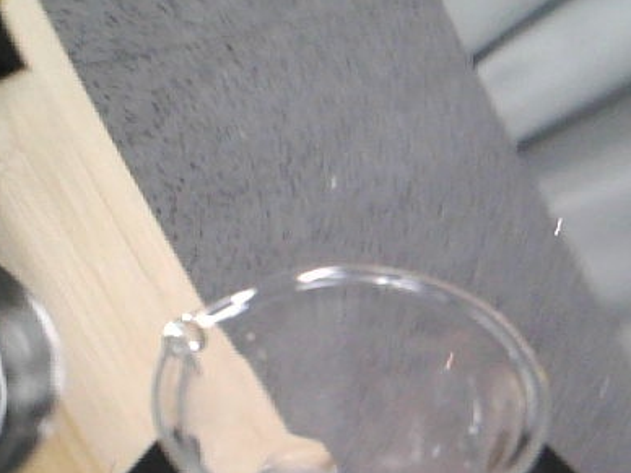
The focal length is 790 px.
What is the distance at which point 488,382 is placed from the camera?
0.117m

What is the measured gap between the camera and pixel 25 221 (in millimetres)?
287

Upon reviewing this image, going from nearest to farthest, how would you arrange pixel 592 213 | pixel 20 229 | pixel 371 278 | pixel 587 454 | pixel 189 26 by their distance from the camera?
pixel 371 278 → pixel 20 229 → pixel 189 26 → pixel 587 454 → pixel 592 213

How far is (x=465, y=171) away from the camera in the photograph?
0.507 meters

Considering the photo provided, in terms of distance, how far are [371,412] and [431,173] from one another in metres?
0.356

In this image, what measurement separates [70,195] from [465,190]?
272 mm

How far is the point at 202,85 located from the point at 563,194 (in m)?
0.282

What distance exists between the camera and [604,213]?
533mm

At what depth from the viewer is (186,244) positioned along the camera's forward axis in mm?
348

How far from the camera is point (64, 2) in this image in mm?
351

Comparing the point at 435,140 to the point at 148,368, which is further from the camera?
the point at 435,140

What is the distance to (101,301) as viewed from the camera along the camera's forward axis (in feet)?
0.965

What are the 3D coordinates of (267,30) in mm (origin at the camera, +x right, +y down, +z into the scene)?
(-25, -109, 431)

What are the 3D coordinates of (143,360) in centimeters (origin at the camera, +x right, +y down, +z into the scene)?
(-6.3, 4.6, 29.7)

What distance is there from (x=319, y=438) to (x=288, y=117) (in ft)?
0.950

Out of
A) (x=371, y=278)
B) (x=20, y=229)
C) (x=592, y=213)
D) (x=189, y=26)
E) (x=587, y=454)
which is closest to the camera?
(x=371, y=278)

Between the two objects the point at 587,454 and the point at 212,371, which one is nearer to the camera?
the point at 212,371

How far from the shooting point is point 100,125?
31.9 centimetres

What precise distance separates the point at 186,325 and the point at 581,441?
427 millimetres

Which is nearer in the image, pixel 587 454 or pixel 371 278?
pixel 371 278

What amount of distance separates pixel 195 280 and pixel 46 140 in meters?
0.083

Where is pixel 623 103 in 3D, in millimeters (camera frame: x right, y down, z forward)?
(200, -86, 516)

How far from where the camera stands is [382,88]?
0.481m
